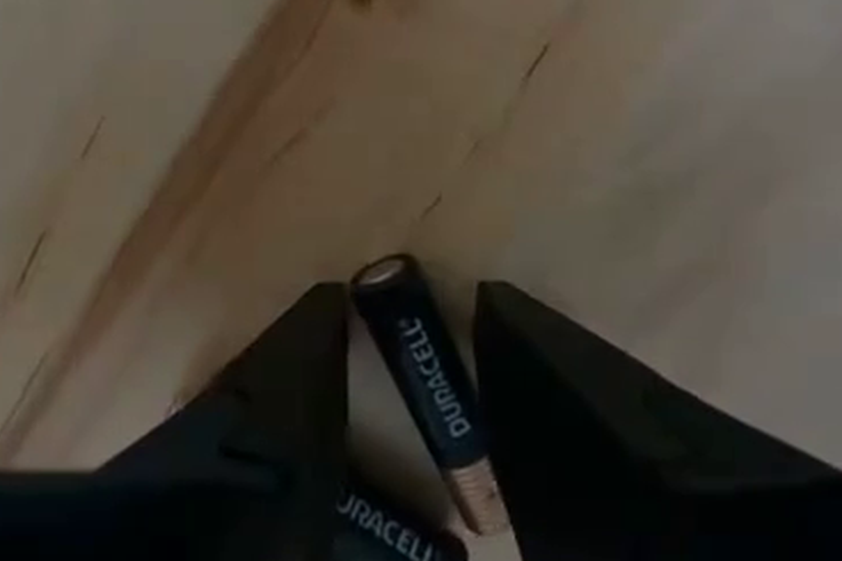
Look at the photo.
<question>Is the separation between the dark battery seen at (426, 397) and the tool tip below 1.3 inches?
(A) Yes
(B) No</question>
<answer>A</answer>
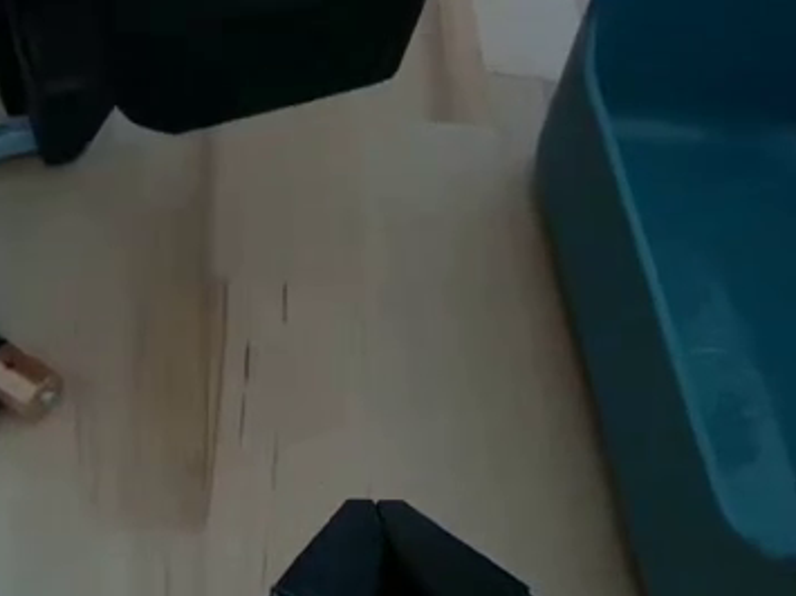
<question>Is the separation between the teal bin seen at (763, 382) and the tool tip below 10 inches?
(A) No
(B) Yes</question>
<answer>B</answer>
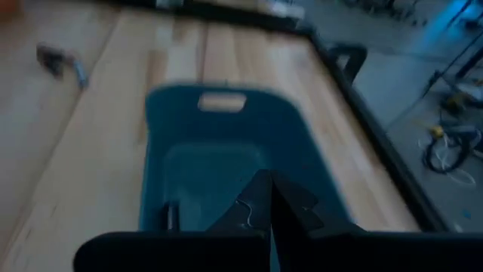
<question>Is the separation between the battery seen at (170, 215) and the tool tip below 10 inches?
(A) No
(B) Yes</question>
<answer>B</answer>
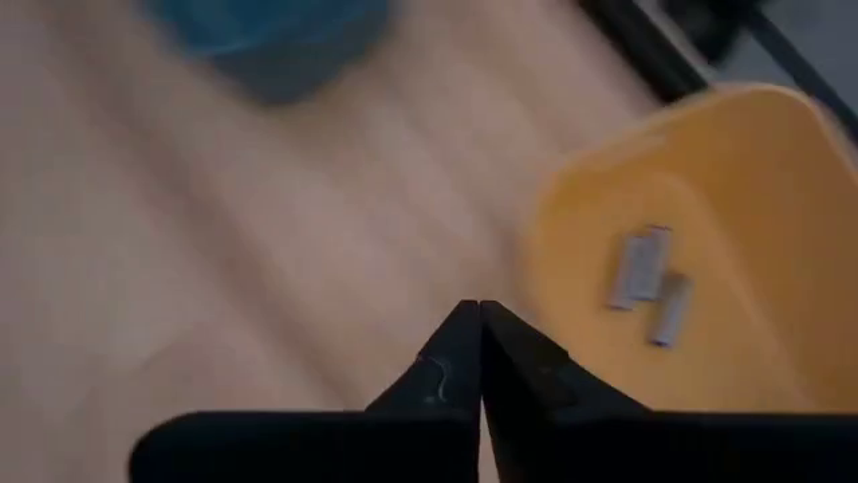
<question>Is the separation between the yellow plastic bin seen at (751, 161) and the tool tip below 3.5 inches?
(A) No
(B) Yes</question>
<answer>A</answer>
